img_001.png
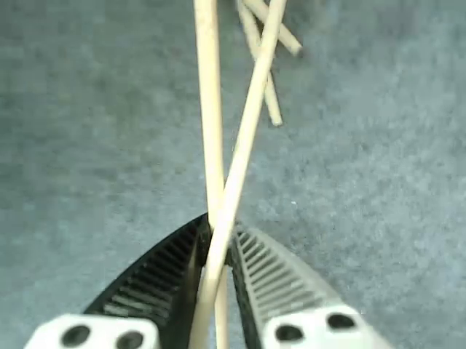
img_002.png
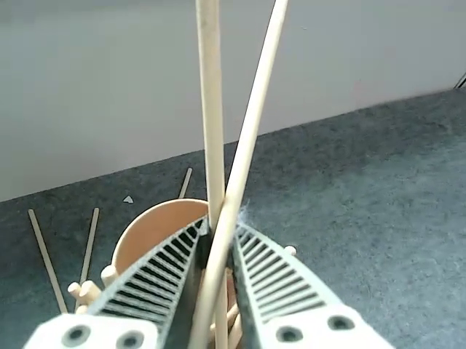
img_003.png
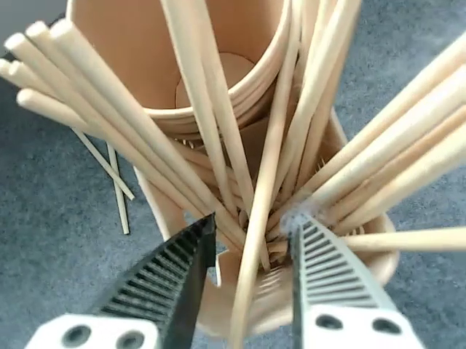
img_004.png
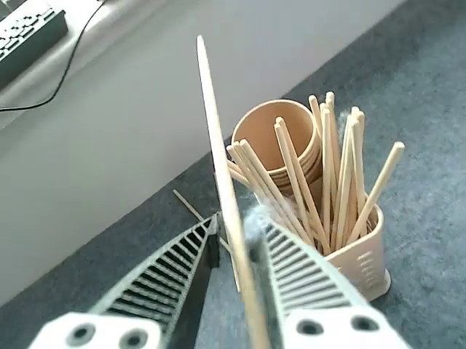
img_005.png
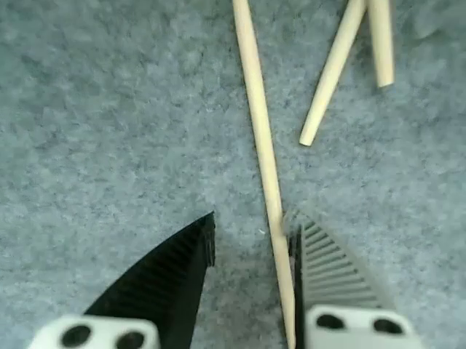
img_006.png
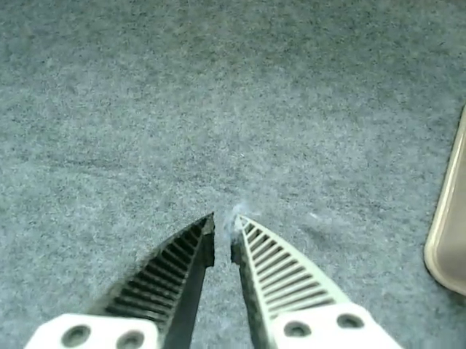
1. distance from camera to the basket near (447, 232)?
18.8cm
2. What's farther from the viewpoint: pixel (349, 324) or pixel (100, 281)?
pixel (100, 281)
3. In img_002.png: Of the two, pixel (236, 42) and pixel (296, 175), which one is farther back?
pixel (296, 175)
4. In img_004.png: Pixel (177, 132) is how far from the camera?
50.6cm
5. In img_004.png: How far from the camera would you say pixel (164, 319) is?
8.3cm
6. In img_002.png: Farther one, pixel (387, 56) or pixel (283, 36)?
pixel (387, 56)
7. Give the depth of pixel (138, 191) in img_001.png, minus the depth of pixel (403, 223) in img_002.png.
-22.7cm
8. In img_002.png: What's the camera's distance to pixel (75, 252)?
36.1cm
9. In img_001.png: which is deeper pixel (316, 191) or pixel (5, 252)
pixel (5, 252)
